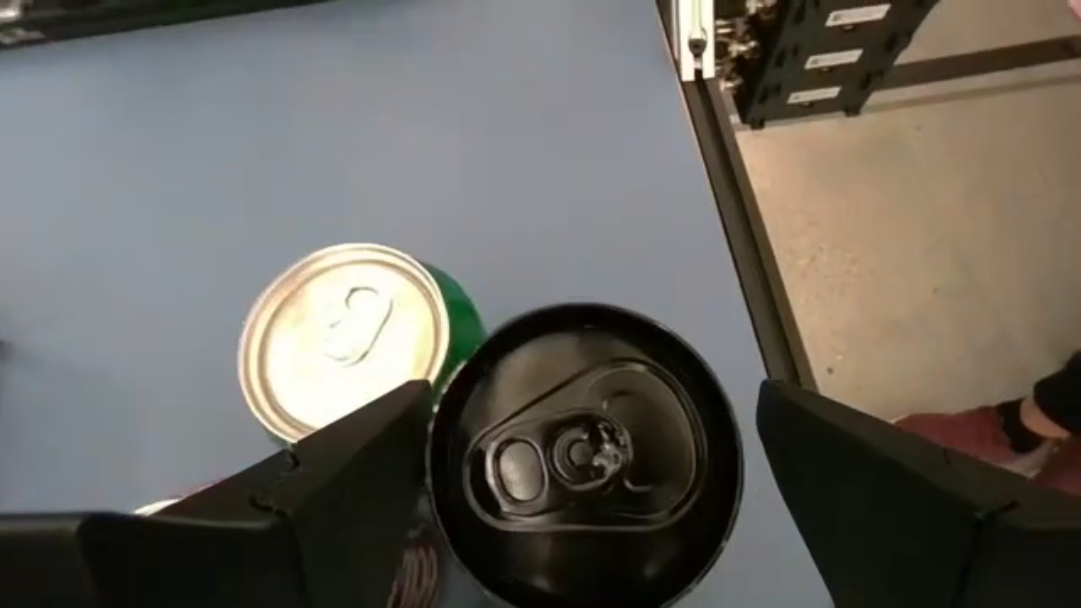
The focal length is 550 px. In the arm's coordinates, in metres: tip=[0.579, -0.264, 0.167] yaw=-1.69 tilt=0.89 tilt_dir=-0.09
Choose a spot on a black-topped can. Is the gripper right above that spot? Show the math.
Black-topped can: pixel (583, 456)
Spot straight below the gripper: (595, 404)
Offset right in the image ≈ -0.003 m
Offset up in the image ≈ -0.012 m
Image right, in the arm's axes = (cos(yaw), sin(yaw)) = (cos(-1.69), sin(-1.69)) = (-0.119, -0.993)
Image up, in the arm's axes = (-sin(yaw), cos(yaw)) = (0.993, -0.119)
Move = offset right × image right + offset up × image up = -0.003 × (-0.119, -0.993) + (-0.012) × (0.993, -0.119) = (-0.012, 0.004) m
Goal = tip + move = (0.579, -0.264) + (-0.012, 0.004) = (0.567, -0.260) m
Length of the move = √((-0.012)² + 0.004²) = 0.013 m
Lined up (within 0.02 m)? 0.013 < 0.02, so yes
